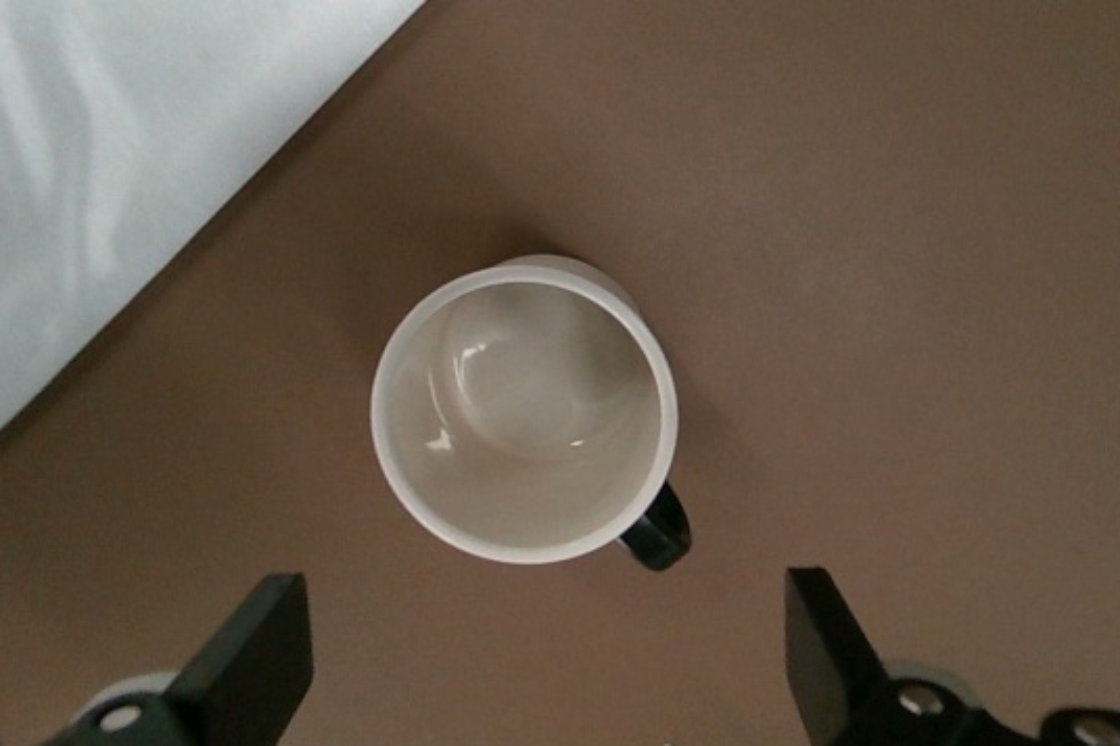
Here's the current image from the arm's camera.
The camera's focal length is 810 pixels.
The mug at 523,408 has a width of 0.097 metres.
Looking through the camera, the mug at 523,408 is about 0.334 metres away.
